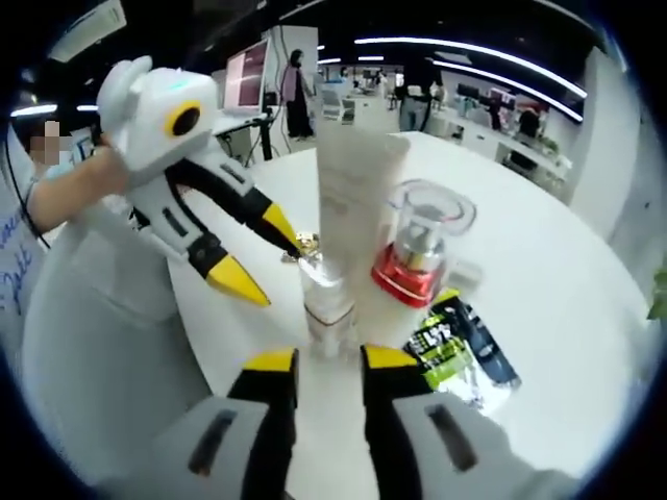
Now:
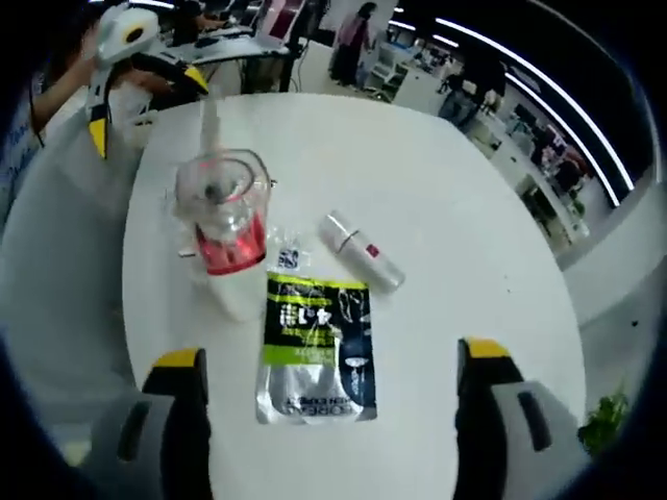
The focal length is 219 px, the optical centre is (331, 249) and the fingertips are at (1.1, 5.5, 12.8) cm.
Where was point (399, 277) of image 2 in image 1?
[478, 271]
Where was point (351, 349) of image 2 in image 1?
[476, 343]
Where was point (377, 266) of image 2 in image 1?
[460, 270]
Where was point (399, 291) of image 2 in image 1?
[480, 283]
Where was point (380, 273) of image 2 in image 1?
[464, 275]
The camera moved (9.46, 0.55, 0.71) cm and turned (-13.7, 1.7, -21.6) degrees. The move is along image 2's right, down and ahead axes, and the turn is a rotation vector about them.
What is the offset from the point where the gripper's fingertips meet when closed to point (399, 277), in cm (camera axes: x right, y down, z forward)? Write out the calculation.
In image 1: (478, 271)
Lens distortion: too large to triangulate
Depth ≈ 24.2 cm
Right of the camera ≈ 7.9 cm
Down from the camera ≈ 3.2 cm
From the fingertips = (right, down, depth) − fingertips = (7.9, 3.2, 24.2) − (1.1, 5.5, 12.8) = (6.8, -2.3, 11.4) cm
Between the fingers? no
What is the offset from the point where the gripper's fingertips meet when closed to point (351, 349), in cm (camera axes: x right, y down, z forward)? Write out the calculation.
In image 1: (476, 343)
Lens distortion: too large to triangulate
Depth ≈ 20.9 cm
Right of the camera ≈ 2.1 cm
Down from the camera ≈ 10.4 cm
From the fingertips = (right, down, depth) − fingertips = (2.1, 10.4, 20.9) − (1.1, 5.5, 12.8) = (1.0, 4.9, 8.1) cm
Between the fingers? no
